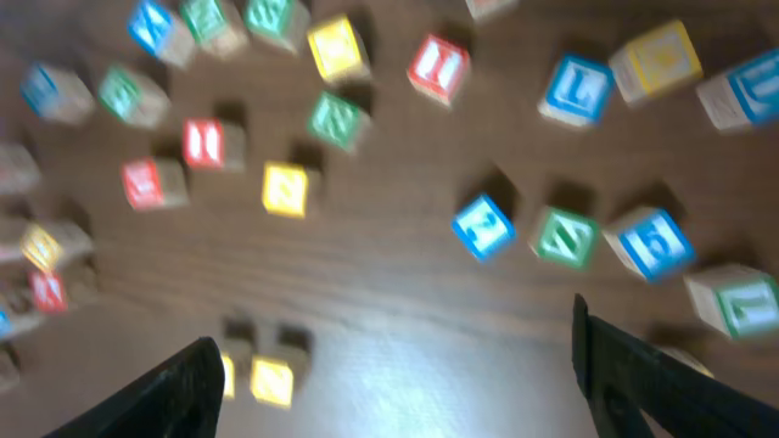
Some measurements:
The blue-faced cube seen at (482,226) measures 1.2 inches across.
